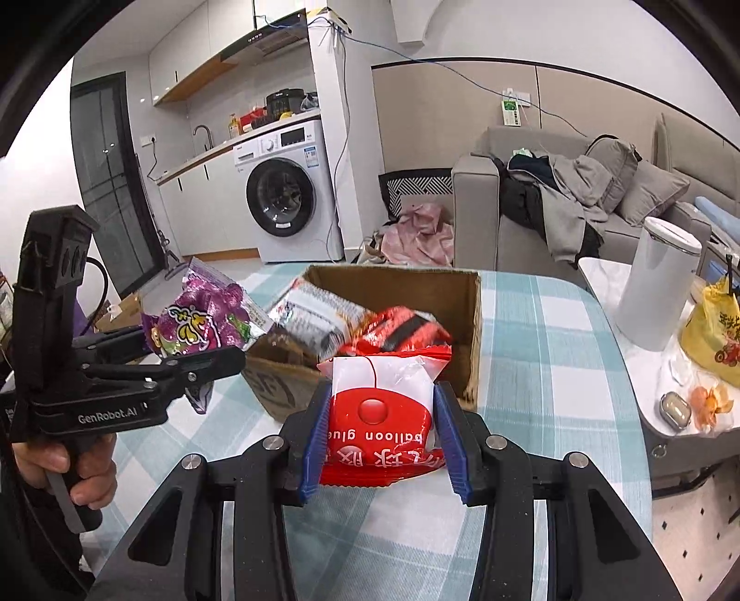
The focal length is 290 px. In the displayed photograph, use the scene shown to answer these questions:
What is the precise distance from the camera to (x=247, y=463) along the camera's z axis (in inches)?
2.50

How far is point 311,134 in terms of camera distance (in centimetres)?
117.8

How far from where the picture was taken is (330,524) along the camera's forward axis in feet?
0.60

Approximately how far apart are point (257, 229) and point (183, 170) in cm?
96.8

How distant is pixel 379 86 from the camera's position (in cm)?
136.5

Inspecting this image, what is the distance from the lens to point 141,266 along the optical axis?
1.78 metres

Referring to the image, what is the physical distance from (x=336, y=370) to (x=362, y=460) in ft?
0.12

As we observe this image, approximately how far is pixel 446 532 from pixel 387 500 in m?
0.06

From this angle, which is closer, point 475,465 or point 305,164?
point 475,465

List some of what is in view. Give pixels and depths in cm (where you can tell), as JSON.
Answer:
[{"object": "open cardboard box", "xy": [467, 319]}, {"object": "red-and-white packet", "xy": [384, 407], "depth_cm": 10.6}]

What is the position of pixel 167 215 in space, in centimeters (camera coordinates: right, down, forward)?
(-197.4, -95.2, 189.9)

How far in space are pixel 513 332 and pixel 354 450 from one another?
30.0cm

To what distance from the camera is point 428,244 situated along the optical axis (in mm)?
1568

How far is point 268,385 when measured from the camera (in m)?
0.22

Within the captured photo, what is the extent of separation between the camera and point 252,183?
4.566ft

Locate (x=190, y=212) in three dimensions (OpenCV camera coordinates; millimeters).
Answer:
(-1584, -880, 1815)

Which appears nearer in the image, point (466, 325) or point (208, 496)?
point (208, 496)

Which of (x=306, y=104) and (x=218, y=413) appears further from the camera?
(x=306, y=104)
